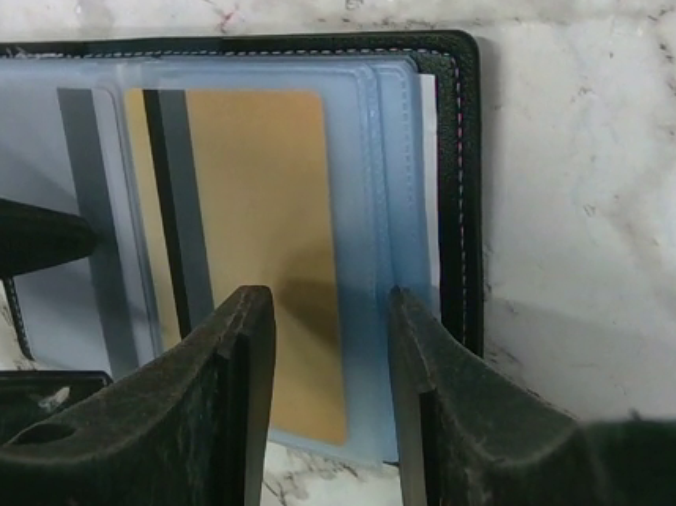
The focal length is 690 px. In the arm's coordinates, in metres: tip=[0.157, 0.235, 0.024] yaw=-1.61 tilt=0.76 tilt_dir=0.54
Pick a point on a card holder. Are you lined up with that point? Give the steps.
Card holder: at (287, 96)
Spot straight below the gripper: (342, 293)
Offset right in the image: about -0.011 m
Offset up in the image: about 0.044 m
Image right, in the arm's axes = (cos(yaw), sin(yaw)) = (cos(-1.61), sin(-1.61)) = (-0.039, -0.999)
Image up, in the arm's axes = (-sin(yaw), cos(yaw)) = (0.999, -0.039)
Move = offset right * image right + offset up * image up = -0.011 * (-0.039, -0.999) + 0.044 * (0.999, -0.039) = (0.044, 0.009) m
Goal = tip + move = (0.157, 0.235) + (0.044, 0.009) = (0.201, 0.244) m
Distance to move = sqrt(0.044^2 + 0.009^2) = 0.045 m
Lined up (within 0.02 m)? 0.045 >= 0.02, so no
